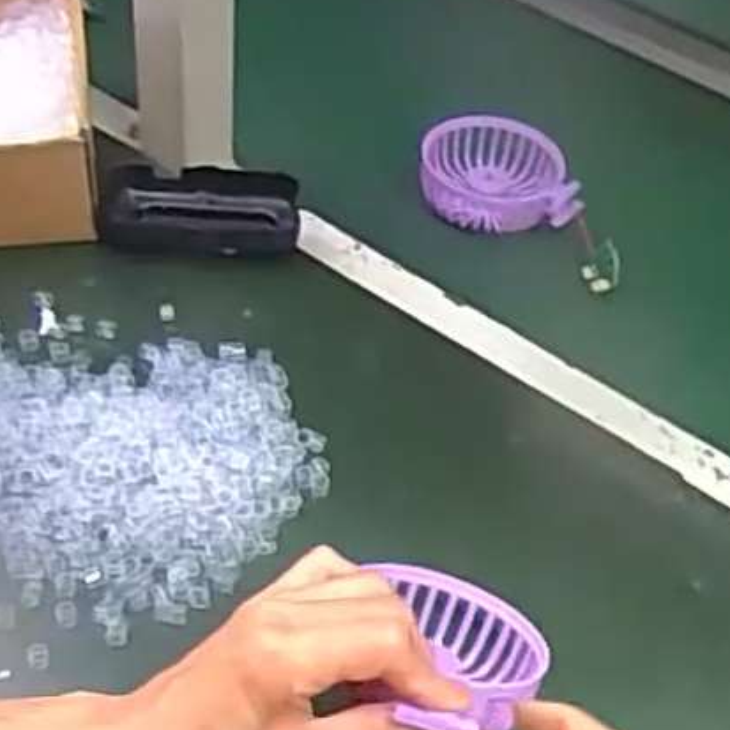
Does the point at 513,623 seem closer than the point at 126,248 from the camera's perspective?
Yes

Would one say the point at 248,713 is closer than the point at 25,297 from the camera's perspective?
Yes

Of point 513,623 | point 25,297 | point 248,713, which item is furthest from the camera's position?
point 25,297

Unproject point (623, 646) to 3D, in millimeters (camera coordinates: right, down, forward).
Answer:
(112, 123, 497)

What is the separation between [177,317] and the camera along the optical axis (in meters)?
0.622

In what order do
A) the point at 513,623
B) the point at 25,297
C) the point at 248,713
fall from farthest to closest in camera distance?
the point at 25,297
the point at 513,623
the point at 248,713

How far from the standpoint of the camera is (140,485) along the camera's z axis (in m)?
0.527

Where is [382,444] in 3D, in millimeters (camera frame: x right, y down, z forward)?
(9, 40, 573)

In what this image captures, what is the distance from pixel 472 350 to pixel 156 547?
206 millimetres

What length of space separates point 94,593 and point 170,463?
0.226ft

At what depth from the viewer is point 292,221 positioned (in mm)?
662

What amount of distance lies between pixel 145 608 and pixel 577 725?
0.203 meters

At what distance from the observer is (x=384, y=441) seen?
22.59 inches

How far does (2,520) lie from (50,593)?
4.6 centimetres

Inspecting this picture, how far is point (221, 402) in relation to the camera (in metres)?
0.567

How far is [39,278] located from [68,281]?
0.054ft

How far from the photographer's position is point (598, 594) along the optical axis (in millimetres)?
511

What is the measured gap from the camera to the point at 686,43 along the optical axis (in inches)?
35.84

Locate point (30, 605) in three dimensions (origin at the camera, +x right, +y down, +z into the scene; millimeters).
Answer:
(-145, 104, 496)

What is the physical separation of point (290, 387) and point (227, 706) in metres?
0.229

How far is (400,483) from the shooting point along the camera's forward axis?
1.827 ft

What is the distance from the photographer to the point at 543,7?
0.948 m
